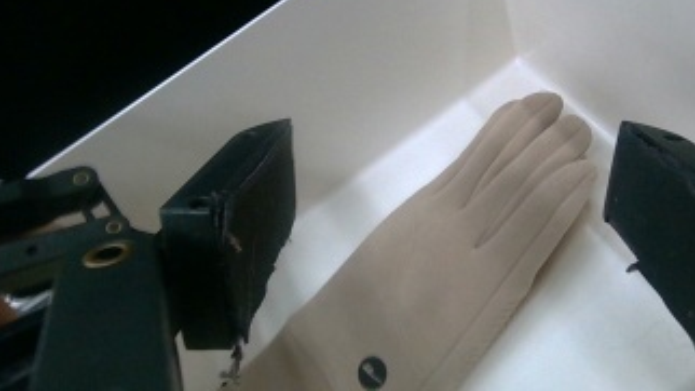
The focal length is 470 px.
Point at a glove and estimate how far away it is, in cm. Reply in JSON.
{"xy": [398, 327], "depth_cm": 23.1}
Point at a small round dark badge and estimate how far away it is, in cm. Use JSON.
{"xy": [372, 368], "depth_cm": 22.7}
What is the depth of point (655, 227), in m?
0.083
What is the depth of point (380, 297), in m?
0.240
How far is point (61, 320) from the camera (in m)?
0.051
